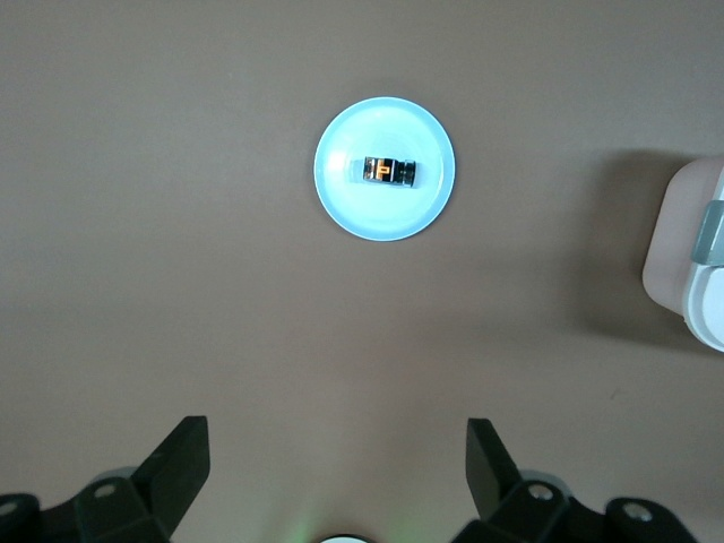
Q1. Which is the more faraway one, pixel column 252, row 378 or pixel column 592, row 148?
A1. pixel column 252, row 378

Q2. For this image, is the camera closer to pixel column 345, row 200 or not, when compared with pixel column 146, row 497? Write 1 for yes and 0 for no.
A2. 0

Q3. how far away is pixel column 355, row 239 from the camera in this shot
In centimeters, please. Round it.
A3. 61

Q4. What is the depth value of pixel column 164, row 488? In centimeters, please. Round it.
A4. 12

